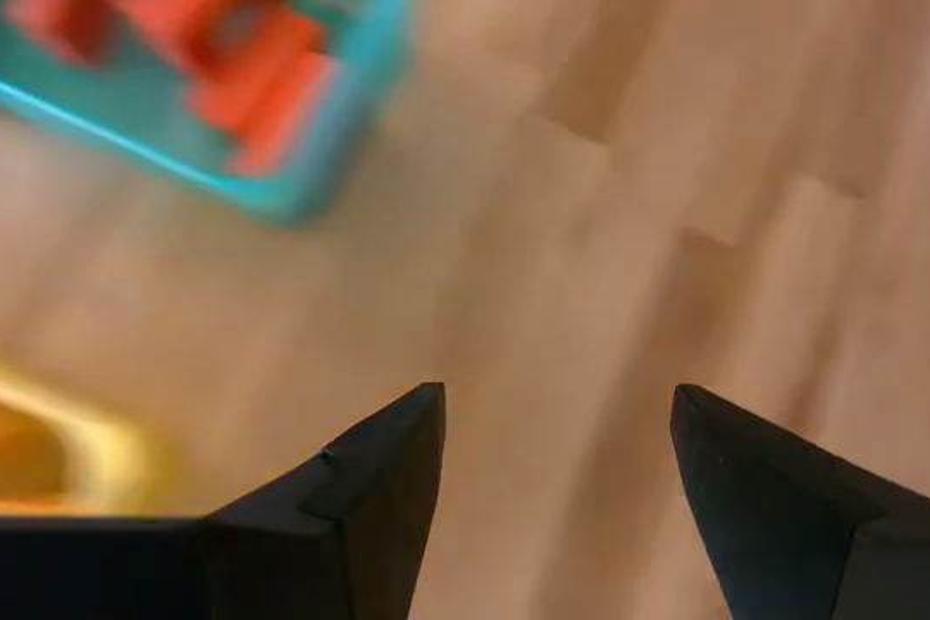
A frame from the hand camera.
The remaining forward travel before the fingers are even with the teal bin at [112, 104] is 6.3in.
Looking down the gripper's axis, the fingertips are behind the orange block at [285, 112] by 5.9in.
The end effector points straight at the orange block at [285, 112] after shifting 4.2in left and 2.2in up.
The in-plane displacement between the gripper axis and the teal bin amounts to 7.4in left and 2.4in up.
